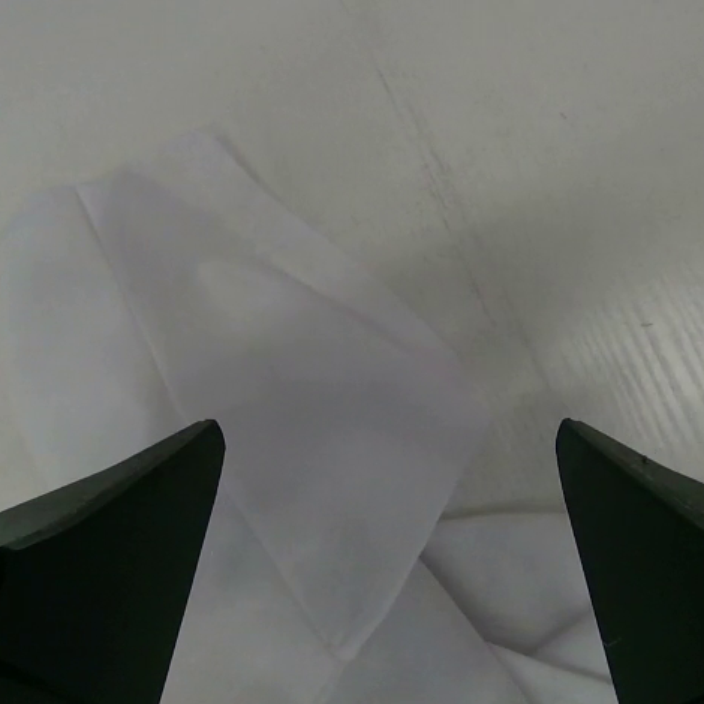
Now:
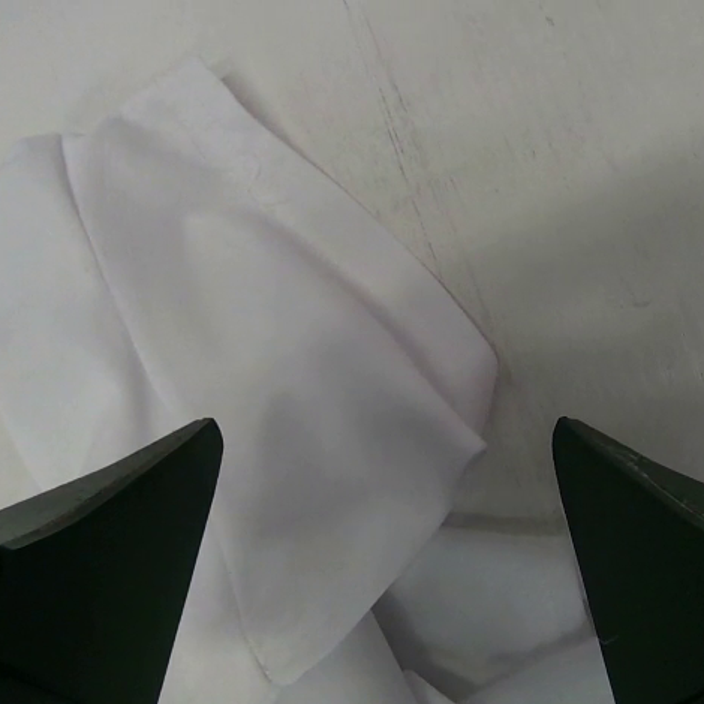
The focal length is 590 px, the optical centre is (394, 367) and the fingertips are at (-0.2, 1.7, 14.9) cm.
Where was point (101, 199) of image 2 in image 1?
[121, 243]
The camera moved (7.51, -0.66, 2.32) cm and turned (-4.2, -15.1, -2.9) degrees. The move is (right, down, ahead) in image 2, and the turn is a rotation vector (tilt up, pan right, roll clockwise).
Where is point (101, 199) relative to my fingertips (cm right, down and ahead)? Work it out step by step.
Same point in image 1: (121, 243)
Lens distortion: small
Without the rotation = (121, 243) rotated by (4.2, 15.1, 2.9) degrees = (297, 199)
Disparity in x = 297 - 101 = 196 px
Pixels from centre = 297 - 394 = -97 px
Depth = (focal length * move right - pixels from centre * move ahead) / disparity = (590 * 7.51 - (-97) * 2.32) / 196 = (4430.9 - (-225.04)) / 196 = 4655.94 / 196 = 23.8 cm
Right of the camera ≈ -12.0 cm
Down from the camera ≈ -6.8 cm
From the fingertips = (right, down, depth) - fingertips = (-12.0, -6.8, 23.8) - (-0.2, 1.7, 14.9) = (-11.8, -8.5, 8.9) cm
Between the fingers? no
